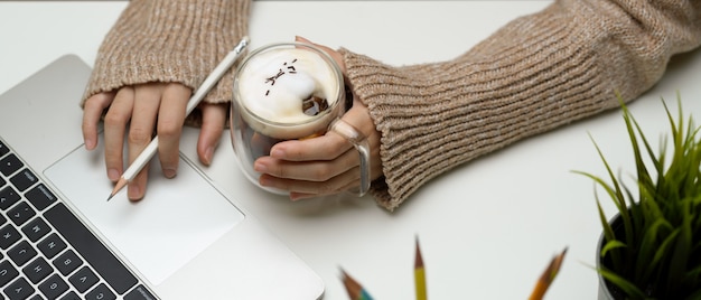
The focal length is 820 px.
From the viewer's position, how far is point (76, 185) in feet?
2.21

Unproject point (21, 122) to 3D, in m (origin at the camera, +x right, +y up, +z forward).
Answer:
(-0.28, 0.02, 0.71)

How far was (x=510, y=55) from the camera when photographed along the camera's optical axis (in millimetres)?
722

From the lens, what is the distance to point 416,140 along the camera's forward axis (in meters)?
0.67

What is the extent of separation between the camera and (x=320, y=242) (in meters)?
0.66

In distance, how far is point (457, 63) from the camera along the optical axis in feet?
2.39

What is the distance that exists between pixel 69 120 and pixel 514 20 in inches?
16.3

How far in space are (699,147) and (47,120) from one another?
526 mm

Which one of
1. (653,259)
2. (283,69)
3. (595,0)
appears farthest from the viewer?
(595,0)

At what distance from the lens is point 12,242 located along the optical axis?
0.63 meters

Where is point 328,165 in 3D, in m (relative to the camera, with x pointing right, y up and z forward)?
(-0.02, -0.01, 0.64)

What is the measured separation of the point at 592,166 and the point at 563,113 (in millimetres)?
57

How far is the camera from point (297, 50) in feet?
2.07

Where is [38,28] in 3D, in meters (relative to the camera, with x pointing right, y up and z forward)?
(-0.31, 0.12, 0.80)

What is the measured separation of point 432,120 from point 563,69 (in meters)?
0.13

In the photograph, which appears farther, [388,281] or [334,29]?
[334,29]

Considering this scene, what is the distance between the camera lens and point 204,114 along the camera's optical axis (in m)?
0.71

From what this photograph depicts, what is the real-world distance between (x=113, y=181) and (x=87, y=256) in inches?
2.9

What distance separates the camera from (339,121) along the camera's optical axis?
62cm

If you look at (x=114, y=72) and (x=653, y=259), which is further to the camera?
(x=114, y=72)

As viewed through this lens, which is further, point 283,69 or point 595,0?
point 595,0

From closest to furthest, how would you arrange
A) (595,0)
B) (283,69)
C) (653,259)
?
(653,259), (283,69), (595,0)

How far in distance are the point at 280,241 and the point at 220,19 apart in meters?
0.24
